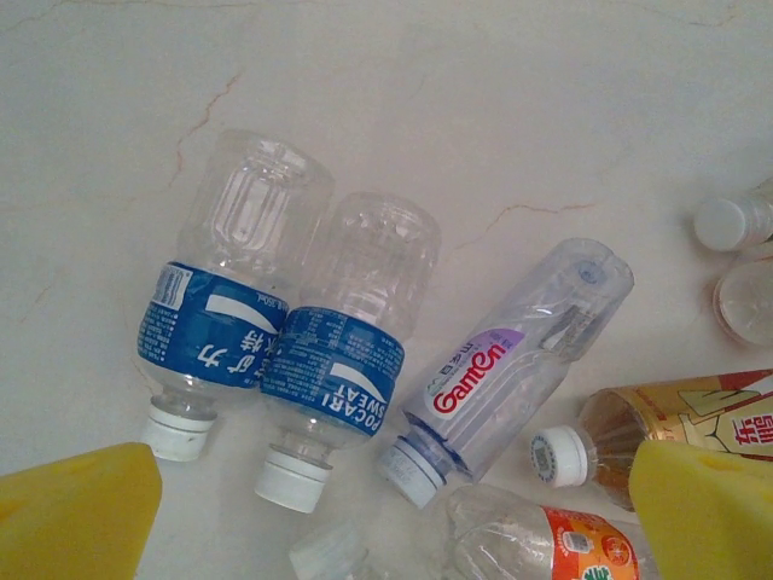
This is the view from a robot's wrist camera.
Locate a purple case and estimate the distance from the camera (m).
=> Not in view
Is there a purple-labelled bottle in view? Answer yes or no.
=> Yes
